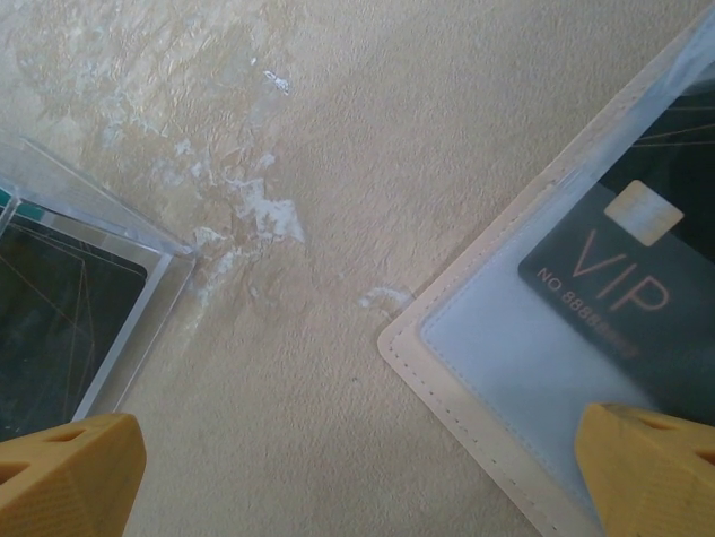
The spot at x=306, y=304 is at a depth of 12.3 cm.
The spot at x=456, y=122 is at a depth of 11.8 cm.
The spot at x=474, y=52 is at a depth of 12.0 cm.
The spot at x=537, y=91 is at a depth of 11.3 cm.
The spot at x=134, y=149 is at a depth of 14.9 cm.
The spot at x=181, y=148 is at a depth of 14.3 cm.
